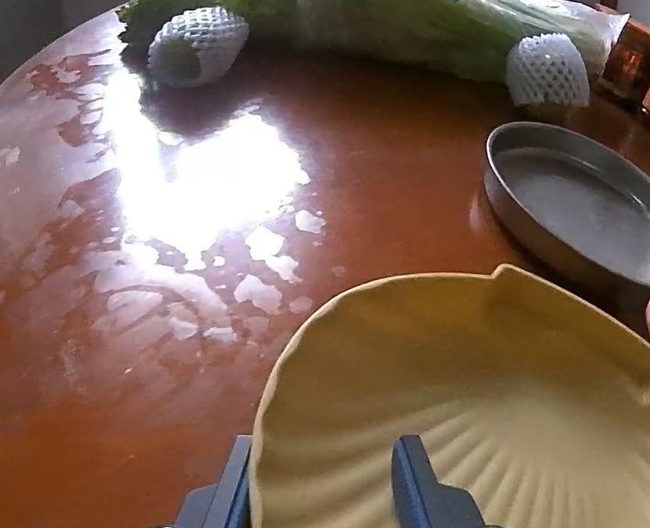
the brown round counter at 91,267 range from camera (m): 0.17
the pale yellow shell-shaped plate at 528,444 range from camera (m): 0.13
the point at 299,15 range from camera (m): 0.31
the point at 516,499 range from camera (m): 0.12
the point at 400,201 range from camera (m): 0.22
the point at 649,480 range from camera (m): 0.12
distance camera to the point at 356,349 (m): 0.14
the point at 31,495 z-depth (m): 0.11
